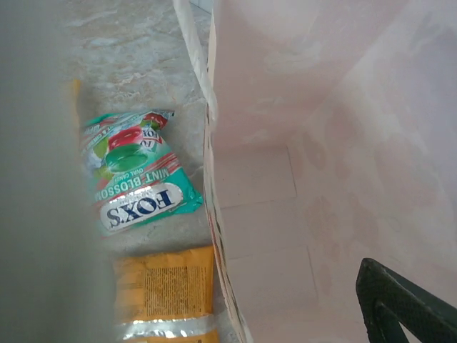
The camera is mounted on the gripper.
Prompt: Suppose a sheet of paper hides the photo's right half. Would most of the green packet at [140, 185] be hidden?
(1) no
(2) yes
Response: (1)

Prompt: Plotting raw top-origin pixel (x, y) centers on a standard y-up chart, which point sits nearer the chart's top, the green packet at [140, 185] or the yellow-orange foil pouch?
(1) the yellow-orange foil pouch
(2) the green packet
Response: (1)

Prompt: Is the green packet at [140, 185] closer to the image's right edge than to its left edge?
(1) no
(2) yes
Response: (1)

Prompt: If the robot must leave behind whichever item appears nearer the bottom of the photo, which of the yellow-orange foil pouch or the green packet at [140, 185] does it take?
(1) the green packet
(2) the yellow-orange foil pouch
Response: (1)

